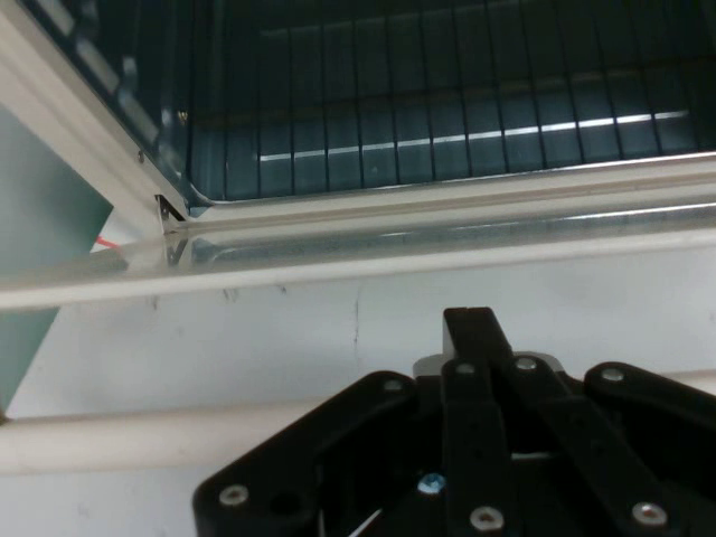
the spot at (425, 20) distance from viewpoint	53cm
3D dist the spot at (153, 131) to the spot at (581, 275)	29cm
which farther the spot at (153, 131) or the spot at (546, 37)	the spot at (546, 37)
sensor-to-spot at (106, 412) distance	47cm
